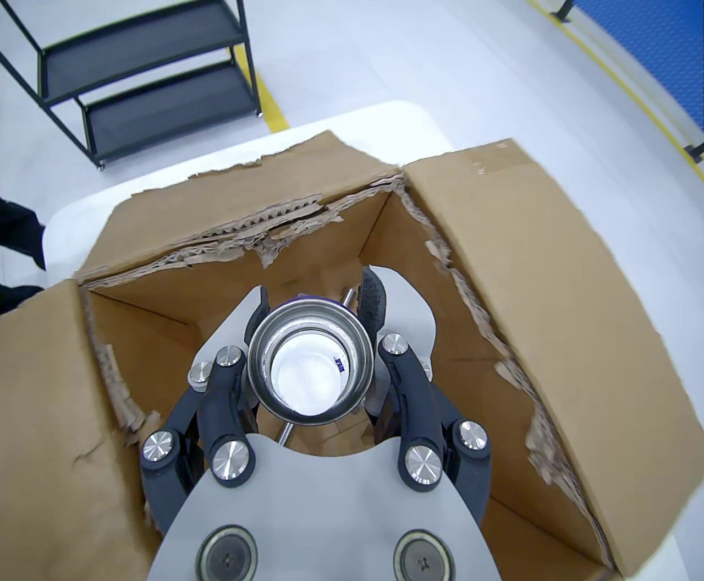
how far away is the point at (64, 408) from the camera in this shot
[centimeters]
about 13.4 centimeters
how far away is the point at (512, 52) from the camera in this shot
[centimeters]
about 156.6 centimeters
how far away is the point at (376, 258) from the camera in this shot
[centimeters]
about 28.1 centimeters
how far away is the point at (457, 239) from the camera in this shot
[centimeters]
about 17.3 centimeters
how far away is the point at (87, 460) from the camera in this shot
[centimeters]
about 12.8 centimeters
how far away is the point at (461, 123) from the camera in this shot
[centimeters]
about 134.0 centimeters
